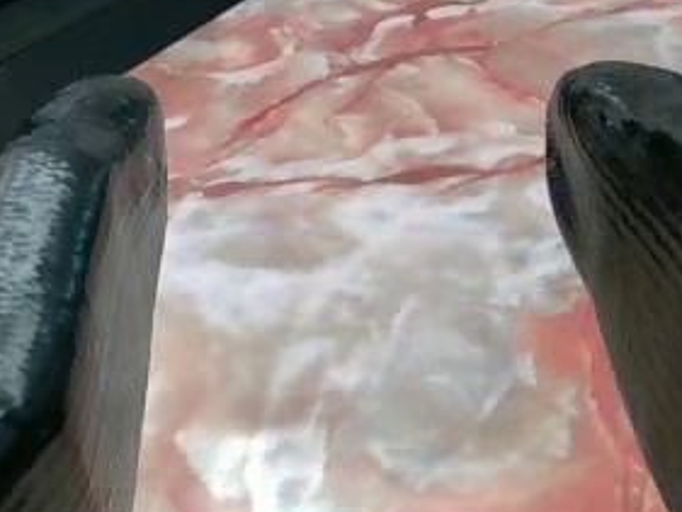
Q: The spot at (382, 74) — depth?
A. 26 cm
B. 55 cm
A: B
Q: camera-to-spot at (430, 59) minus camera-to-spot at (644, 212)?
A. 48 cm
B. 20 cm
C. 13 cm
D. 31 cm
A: A
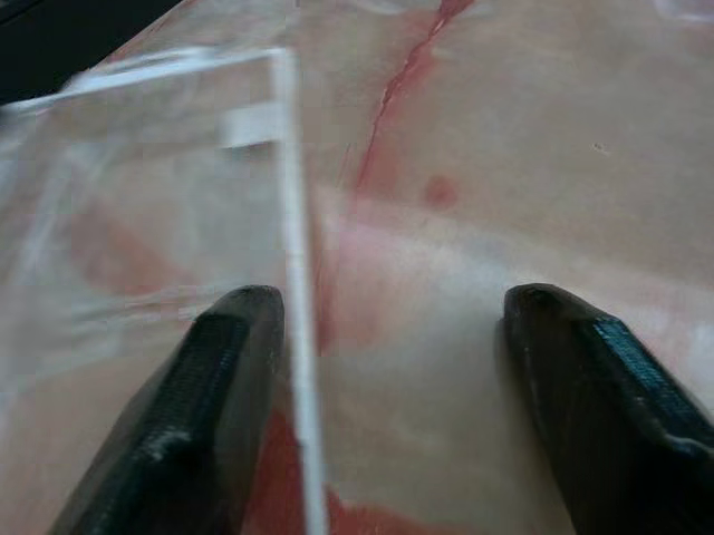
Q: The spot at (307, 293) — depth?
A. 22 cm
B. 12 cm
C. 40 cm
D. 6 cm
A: B
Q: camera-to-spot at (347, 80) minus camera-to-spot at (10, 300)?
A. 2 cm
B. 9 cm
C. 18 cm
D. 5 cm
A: D
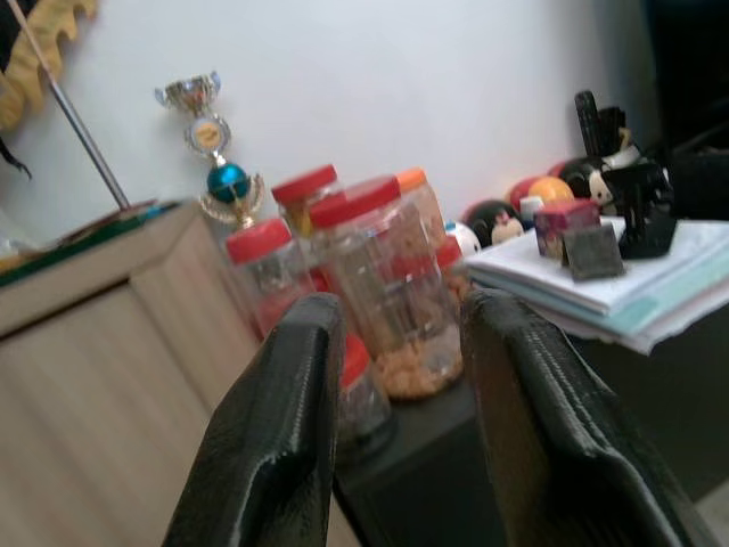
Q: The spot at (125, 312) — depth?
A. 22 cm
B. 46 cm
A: A
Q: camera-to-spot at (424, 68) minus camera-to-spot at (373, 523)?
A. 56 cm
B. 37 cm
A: B
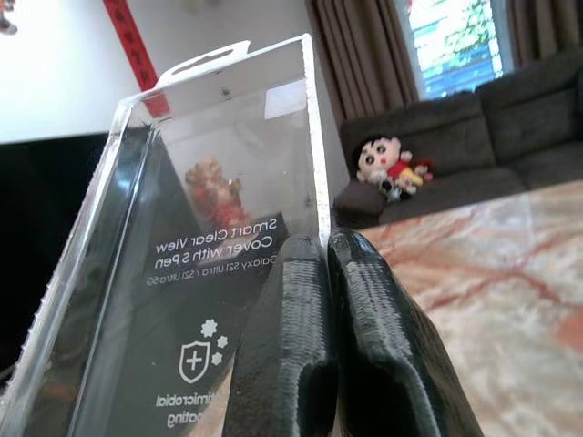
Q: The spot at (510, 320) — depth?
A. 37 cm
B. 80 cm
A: A
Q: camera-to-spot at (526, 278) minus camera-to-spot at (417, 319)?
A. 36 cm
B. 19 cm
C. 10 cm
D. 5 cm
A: A
